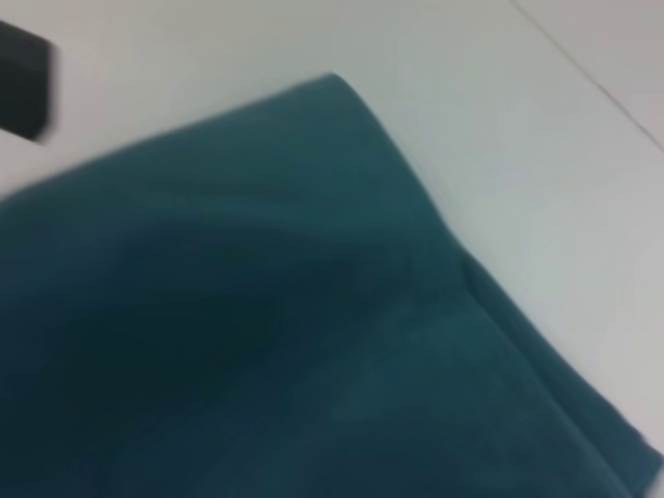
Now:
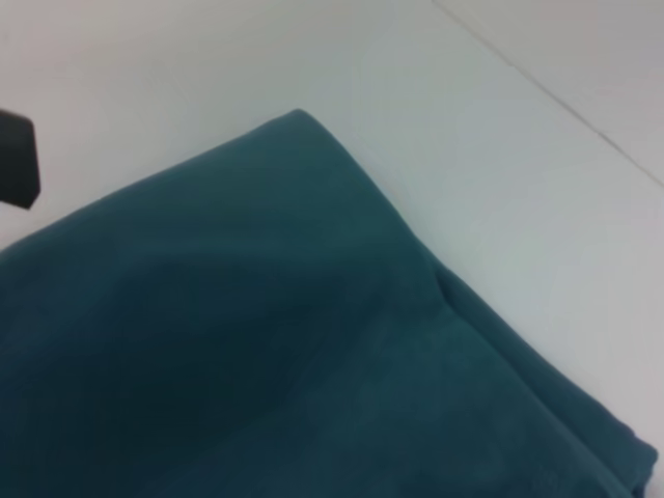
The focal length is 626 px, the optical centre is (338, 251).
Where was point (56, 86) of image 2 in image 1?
[76, 27]
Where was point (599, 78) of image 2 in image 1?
[644, 68]
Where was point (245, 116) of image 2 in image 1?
[272, 76]
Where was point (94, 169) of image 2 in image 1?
[110, 118]
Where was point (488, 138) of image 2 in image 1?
[524, 121]
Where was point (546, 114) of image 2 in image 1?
[586, 101]
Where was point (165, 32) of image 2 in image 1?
out of view
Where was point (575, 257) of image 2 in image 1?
[605, 254]
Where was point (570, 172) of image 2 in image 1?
[606, 165]
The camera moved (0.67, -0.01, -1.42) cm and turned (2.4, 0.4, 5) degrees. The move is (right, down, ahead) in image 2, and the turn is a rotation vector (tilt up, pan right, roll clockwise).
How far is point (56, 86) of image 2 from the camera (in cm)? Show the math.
Match in image 1: (76, 27)
Lens distortion: small
Corrected for the turn = (76, 27) rotated by (-2.4, -0.4, -5) degrees = (57, 79)
Disparity in y = 79 − 86 = -7 px, too small to triangulate
Estimated depth ≈ 31.5 cm
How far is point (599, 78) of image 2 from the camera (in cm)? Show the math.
Match in image 1: (644, 68)
Lens distortion: small
Corrected for the turn = (644, 68) rotated by (-2.4, -0.4, -5) degrees = (619, 71)
Disparity in x = 619 − 599 = 20 px
Pixels from centre = 619 − 338 = 281 px
Depth = (focal length × move right − pixels from centre × move ahead) / disparity = (626 × 0.67 − 281 × (-1.42)) / 20 = (419.42 − (-399.02)) / 20 = 818.44 / 20 = 40.9 cm
